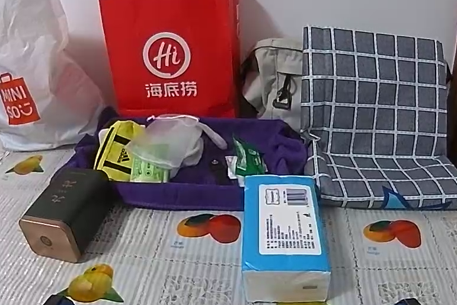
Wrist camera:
What width must the gripper clear to close on the tissue pack at pixel [285, 235]? Answer in a sentence.
From the image, the width of the tissue pack at pixel [285, 235] is estimated at 90 mm.
